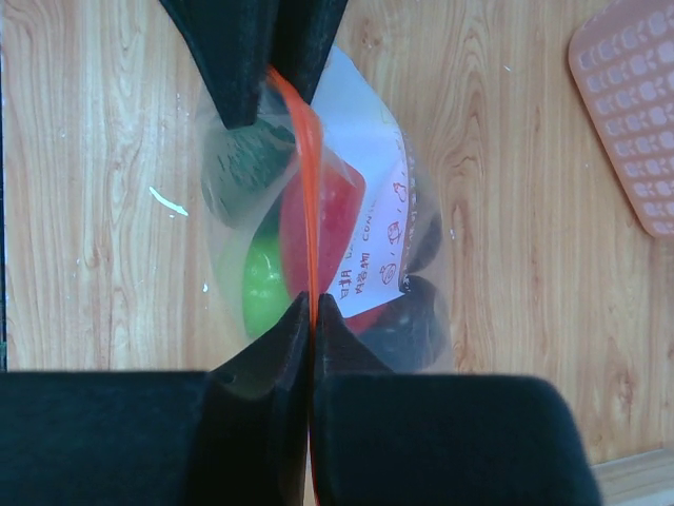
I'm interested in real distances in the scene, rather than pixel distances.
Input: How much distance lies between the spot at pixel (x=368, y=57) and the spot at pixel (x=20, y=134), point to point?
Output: 27.3 cm
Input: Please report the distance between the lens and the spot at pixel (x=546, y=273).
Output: 39.6 cm
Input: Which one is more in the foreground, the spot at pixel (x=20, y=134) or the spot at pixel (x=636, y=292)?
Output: the spot at pixel (x=20, y=134)
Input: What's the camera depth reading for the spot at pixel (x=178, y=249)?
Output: 31.7 cm
